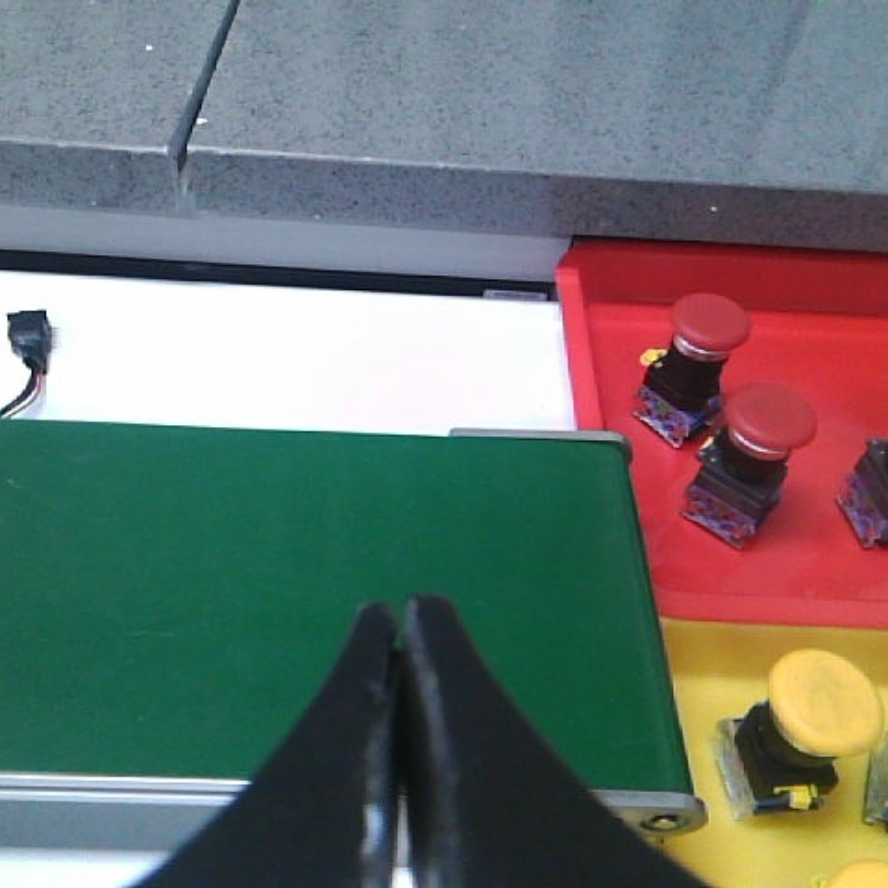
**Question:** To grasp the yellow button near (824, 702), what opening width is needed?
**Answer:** 0.036 meters.

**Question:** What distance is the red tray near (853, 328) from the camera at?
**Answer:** 0.546 meters.

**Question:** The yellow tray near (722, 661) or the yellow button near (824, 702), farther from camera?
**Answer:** The yellow tray.

